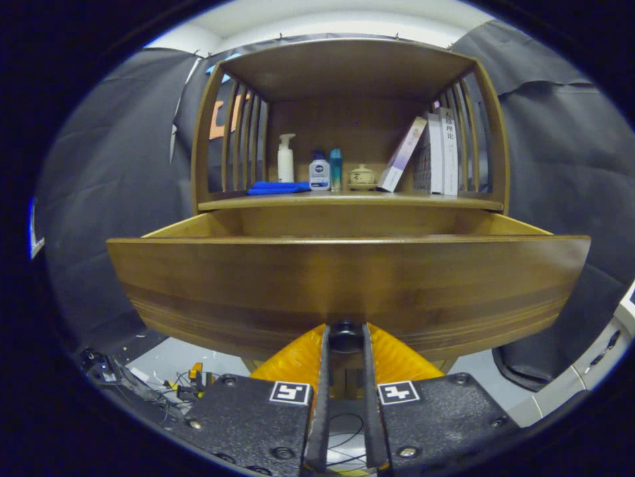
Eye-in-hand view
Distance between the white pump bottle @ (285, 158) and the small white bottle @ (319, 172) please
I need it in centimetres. 11.2 centimeters
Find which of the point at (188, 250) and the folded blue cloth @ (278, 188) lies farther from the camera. the folded blue cloth @ (278, 188)
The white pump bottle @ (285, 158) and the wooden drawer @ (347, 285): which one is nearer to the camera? the wooden drawer
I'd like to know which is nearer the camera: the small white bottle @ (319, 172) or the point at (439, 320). the point at (439, 320)
